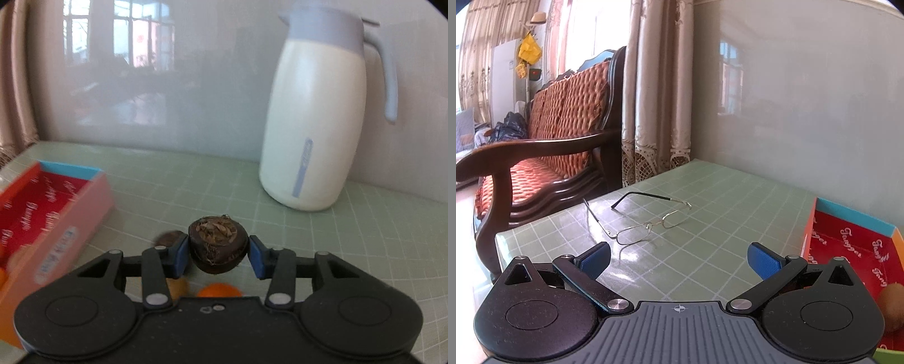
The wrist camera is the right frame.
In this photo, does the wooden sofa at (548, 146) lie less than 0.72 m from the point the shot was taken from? Yep.
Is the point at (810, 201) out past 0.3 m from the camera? Yep.
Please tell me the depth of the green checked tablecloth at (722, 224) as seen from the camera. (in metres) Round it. Its depth is about 0.31 m.
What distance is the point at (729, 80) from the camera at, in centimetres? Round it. Its depth is about 51 cm.
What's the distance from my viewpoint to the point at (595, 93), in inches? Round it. That's 27 in.
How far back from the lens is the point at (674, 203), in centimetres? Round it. That's 36 cm.
